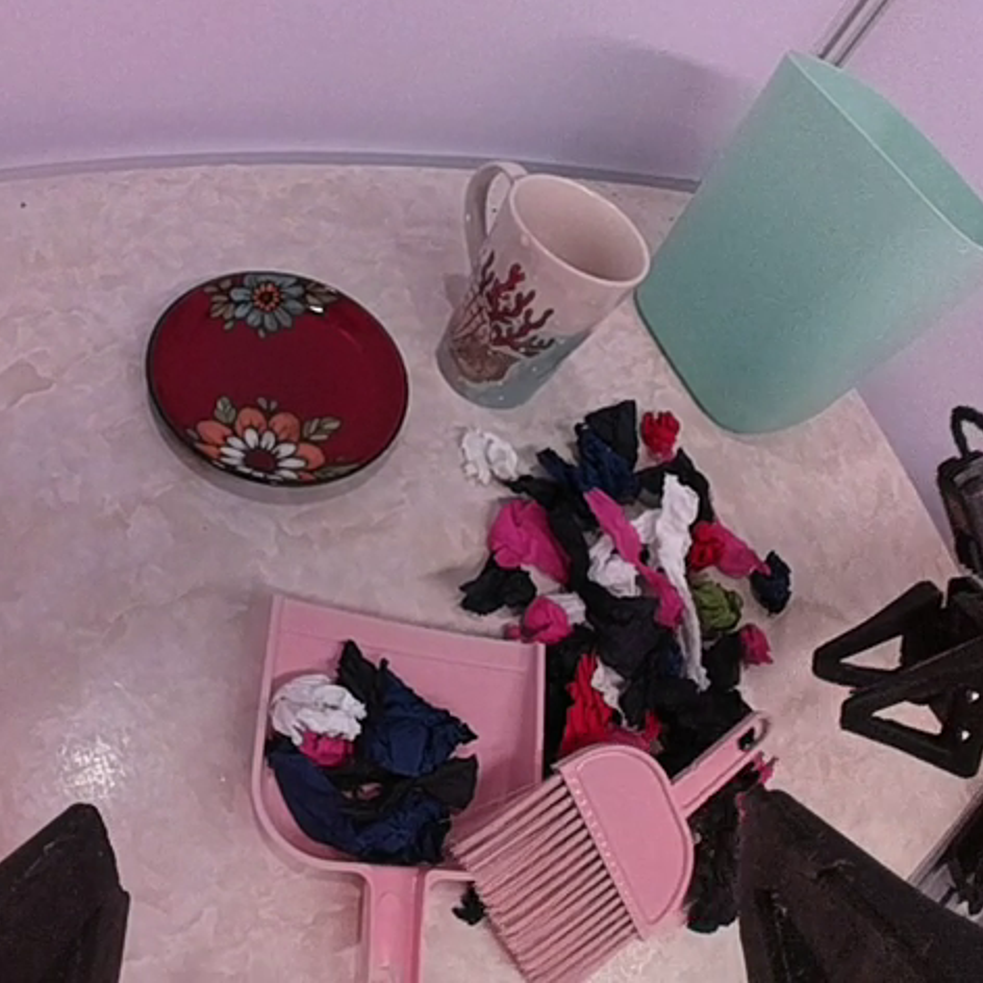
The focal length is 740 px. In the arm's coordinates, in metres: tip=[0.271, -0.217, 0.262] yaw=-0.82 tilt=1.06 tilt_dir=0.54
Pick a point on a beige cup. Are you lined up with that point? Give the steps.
Beige cup: pixel (515, 342)
Spot straight below the gripper: (236, 881)
Gap right in the image ≈ 0.129 m
Gap up in the image ≈ 0.295 m
Image right, in the arm's axes = (cos(yaw), sin(yaw)) = (cos(-0.82), sin(-0.82)) = (0.682, -0.731)
Image up, in the arm's axes = (-sin(yaw), cos(yaw)) = (0.731, 0.682)
Move = gap right × image right + gap up × image up = 0.129 × (0.682, -0.731) + 0.295 × (0.731, 0.682) = (0.304, 0.107) m
New position = tip + move = (0.271, -0.217) + (0.304, 0.107) = (0.575, -0.110) m
Distance to move = √(0.304² + 0.107²) = 0.322 m
Lined up (within 0.02 m)? 0.322 ≥ 0.02, so no
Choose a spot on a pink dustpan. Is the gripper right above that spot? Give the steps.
Pink dustpan: pixel (488, 682)
Spot straight below the gripper: (236, 881)
Gap right in the image ≈ 0.120 m
Gap up in the image ≈ 0.104 m
Image right, in the arm's axes = (cos(yaw), sin(yaw)) = (cos(-0.82), sin(-0.82)) = (0.682, -0.731)
Image up, in the arm's axes = (-sin(yaw), cos(yaw)) = (0.731, 0.682)
Move = gap right × image right + gap up × image up = 0.120 × (0.682, -0.731) + 0.104 × (0.731, 0.682) = (0.158, -0.017) m
New position = tip + move = (0.271, -0.217) + (0.158, -0.017) = (0.429, -0.234) m
Distance to move = √(0.158² + (-0.017)²) = 0.159 m
Lined up (within 0.02 m)? 0.159 ≥ 0.02, so no
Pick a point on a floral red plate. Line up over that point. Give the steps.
Floral red plate: pixel (275, 377)
Spot straight below the gripper: (236, 881)
Gap right in the image ≈ -0.002 m
Gap up in the image ≈ 0.284 m
Image right, in the arm's axes = (cos(yaw), sin(yaw)) = (cos(-0.82), sin(-0.82)) = (0.682, -0.731)
Image up, in the arm's axes = (-sin(yaw), cos(yaw)) = (0.731, 0.682)
Move = gap right × image right + gap up × image up = -0.002 × (0.682, -0.731) + 0.284 × (0.731, 0.682) = (0.206, 0.195) m
New position = tip + move = (0.271, -0.217) + (0.206, 0.195) = (0.477, -0.022) m
Distance to move = √(0.206² + 0.195²) = 0.284 m
Lined up to begin with (within 0.02 m)? 0.284 ≥ 0.02, so no
